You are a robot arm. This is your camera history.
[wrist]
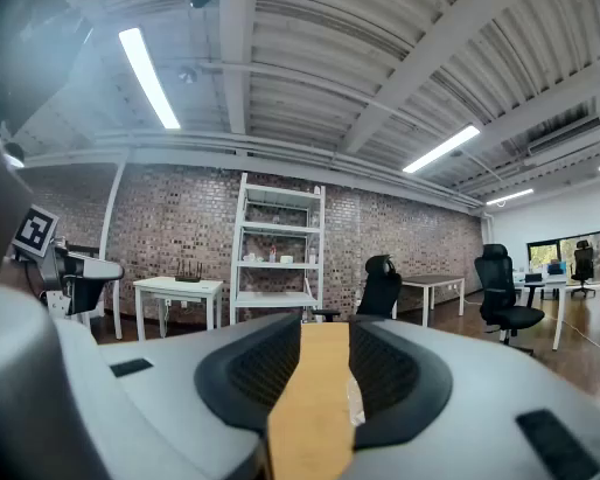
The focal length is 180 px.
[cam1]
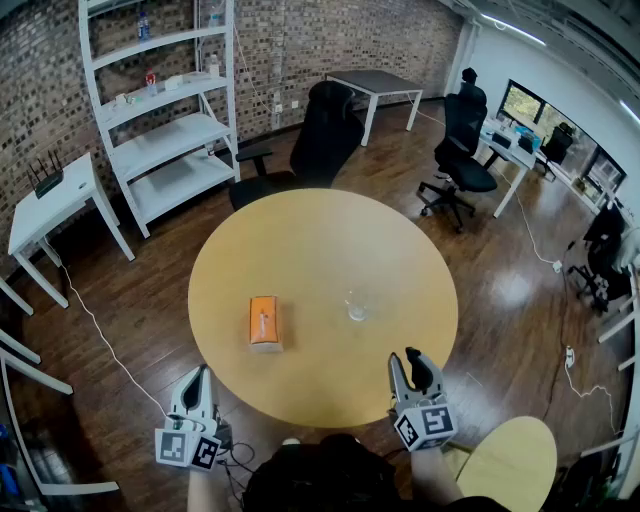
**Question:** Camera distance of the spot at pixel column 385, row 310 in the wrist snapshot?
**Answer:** roughly 1.02 meters

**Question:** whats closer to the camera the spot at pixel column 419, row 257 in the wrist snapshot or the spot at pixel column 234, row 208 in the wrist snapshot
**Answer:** the spot at pixel column 234, row 208 in the wrist snapshot

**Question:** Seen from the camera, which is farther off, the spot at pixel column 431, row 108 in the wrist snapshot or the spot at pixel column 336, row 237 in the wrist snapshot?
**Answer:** the spot at pixel column 336, row 237 in the wrist snapshot

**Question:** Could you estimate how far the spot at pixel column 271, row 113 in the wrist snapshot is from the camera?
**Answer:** roughly 2.10 meters

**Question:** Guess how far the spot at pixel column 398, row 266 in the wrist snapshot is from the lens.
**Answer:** roughly 3.01 meters

